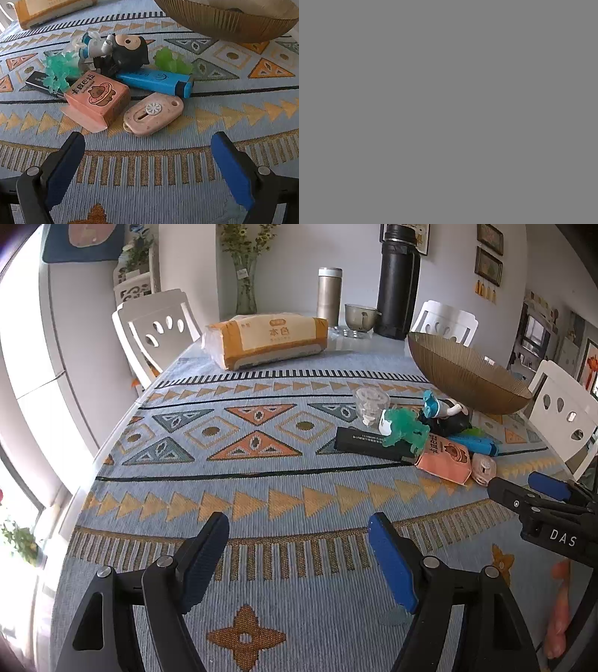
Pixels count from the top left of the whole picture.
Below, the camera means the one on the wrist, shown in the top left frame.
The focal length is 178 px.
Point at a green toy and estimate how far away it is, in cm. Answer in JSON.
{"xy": [171, 62], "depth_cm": 18.1}
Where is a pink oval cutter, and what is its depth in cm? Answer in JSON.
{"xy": [153, 113], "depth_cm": 14.8}
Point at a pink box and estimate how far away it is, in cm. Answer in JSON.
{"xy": [98, 100], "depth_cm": 15.2}
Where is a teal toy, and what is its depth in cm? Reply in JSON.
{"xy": [59, 69], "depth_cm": 16.9}
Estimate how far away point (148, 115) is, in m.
0.148
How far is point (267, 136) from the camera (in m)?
0.133
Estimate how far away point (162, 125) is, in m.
0.144
